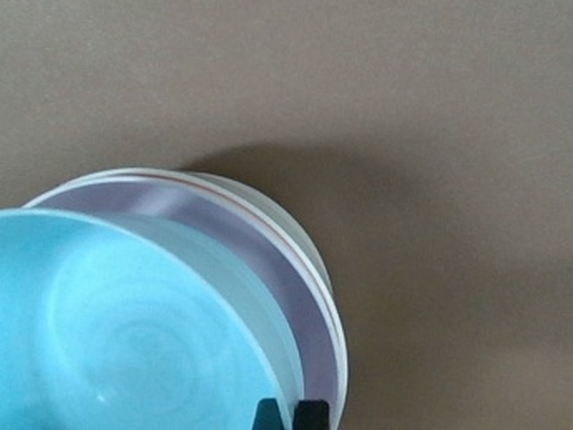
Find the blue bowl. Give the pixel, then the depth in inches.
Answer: (50, 356), 8.3 inches
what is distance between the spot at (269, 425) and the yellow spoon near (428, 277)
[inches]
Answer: I can't answer that: there isn't a yellow spoon in the photo.
